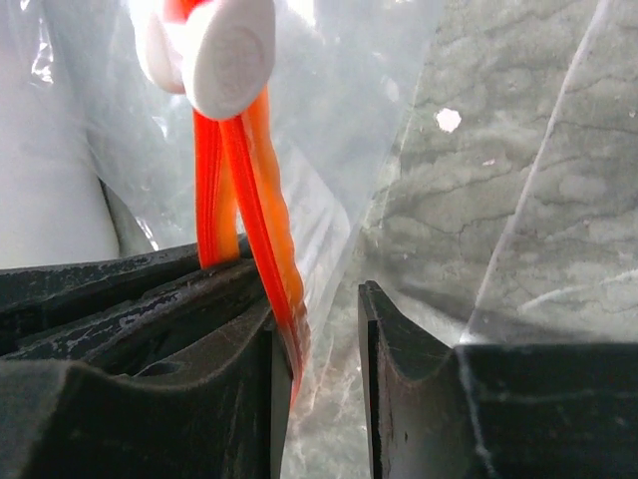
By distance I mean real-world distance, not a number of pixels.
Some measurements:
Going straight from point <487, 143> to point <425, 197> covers 1 inch.
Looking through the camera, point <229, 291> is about 5 inches away.
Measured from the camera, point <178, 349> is 5 inches away.
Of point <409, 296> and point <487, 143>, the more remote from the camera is point <409, 296>.
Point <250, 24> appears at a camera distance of 3 inches.
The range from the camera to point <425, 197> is 5 inches.
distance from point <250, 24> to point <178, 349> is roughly 3 inches
